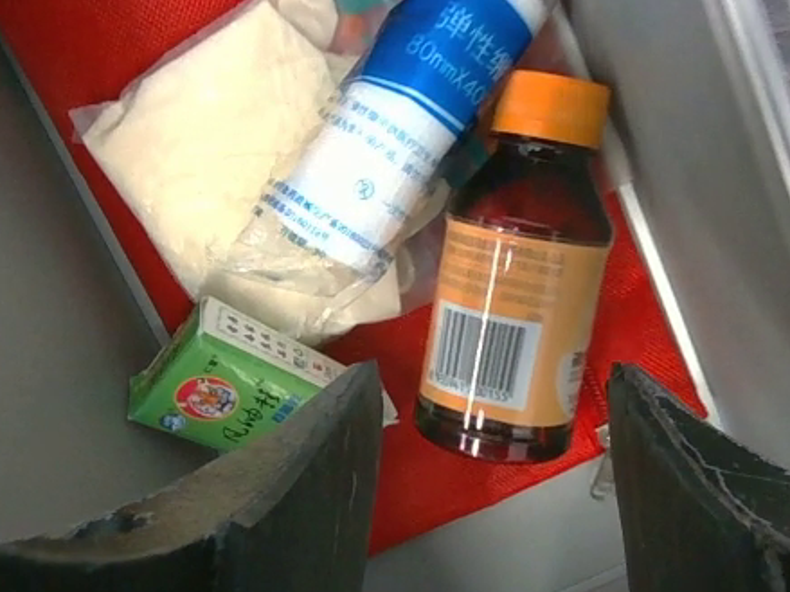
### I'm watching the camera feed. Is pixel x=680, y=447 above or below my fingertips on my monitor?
below

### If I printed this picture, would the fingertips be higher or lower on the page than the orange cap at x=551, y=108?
lower

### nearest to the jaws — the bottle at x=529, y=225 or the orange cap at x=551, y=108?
the bottle

